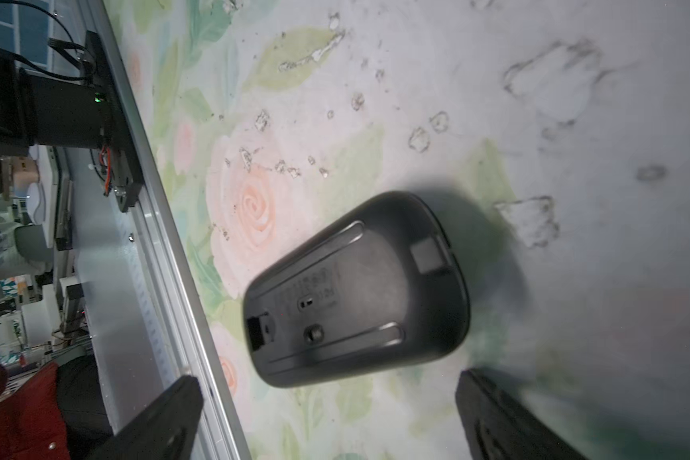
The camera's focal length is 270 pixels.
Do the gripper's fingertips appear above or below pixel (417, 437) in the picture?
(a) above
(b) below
(a) above
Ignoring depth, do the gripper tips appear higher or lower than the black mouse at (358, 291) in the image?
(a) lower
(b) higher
(a) lower
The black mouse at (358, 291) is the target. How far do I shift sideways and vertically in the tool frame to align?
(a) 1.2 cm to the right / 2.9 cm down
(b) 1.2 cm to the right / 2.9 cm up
(b) 1.2 cm to the right / 2.9 cm up
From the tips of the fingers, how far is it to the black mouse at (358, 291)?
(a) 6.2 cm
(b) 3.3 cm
(b) 3.3 cm
